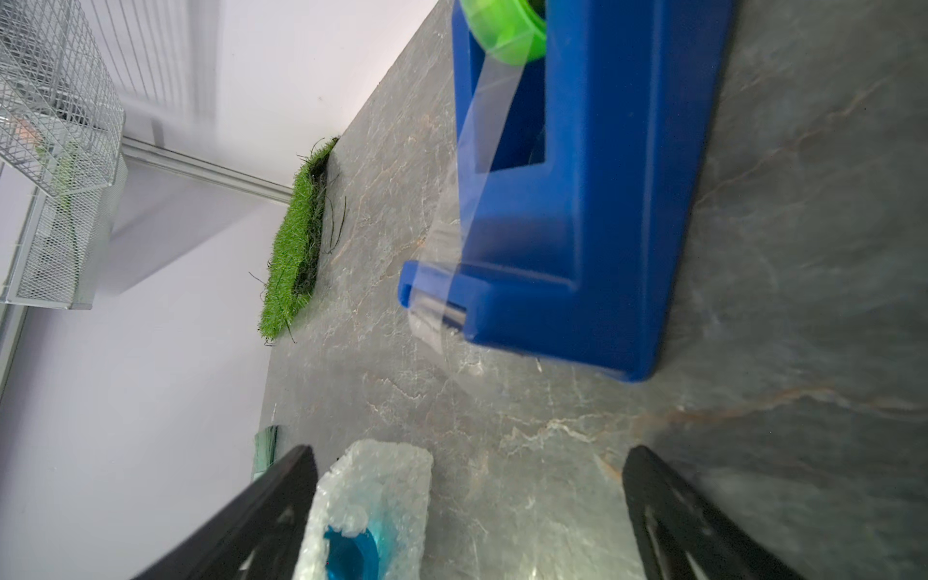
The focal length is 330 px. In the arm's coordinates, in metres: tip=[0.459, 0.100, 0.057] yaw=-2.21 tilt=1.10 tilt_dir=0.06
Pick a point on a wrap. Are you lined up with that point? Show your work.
Wrap: at (370, 501)
Spot straight below the gripper: (559, 453)
Gap right in the picture: about -0.089 m
Gap up in the picture: about -0.029 m
Picture right, in the arm's axes = (cos(yaw), sin(yaw)) = (cos(-2.21), sin(-2.21)) = (-0.597, -0.803)
Picture up, in the arm's axes = (-sin(yaw), cos(yaw)) = (0.803, -0.597)
Move = gap right * picture right + gap up * picture up = -0.089 * (-0.597, -0.803) + (-0.029) * (0.803, -0.597) = (0.030, 0.089) m
Goal = tip + move = (0.459, 0.100) + (0.030, 0.089) = (0.489, 0.189) m
Distance to move = sqrt(0.030^2 + 0.089^2) = 0.094 m
Lined up (within 0.02 m)? 0.094 >= 0.02, so no
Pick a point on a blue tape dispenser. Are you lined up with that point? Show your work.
Blue tape dispenser: at (578, 225)
Spot straight below the gripper: (559, 453)
Gap right in the picture: about 0.046 m
Gap up in the picture: about 0.053 m
Picture right, in the arm's axes = (cos(yaw), sin(yaw)) = (cos(-2.21), sin(-2.21)) = (-0.597, -0.803)
Picture up, in the arm's axes = (-sin(yaw), cos(yaw)) = (0.803, -0.597)
Move = gap right * picture right + gap up * picture up = 0.046 * (-0.597, -0.803) + 0.053 * (0.803, -0.597) = (0.015, -0.069) m
Goal = tip + move = (0.459, 0.100) + (0.015, -0.069) = (0.474, 0.031) m
Distance to move = sqrt(0.015^2 + (-0.069)^2) = 0.071 m
Lined up (within 0.02 m)? 0.071 >= 0.02, so no
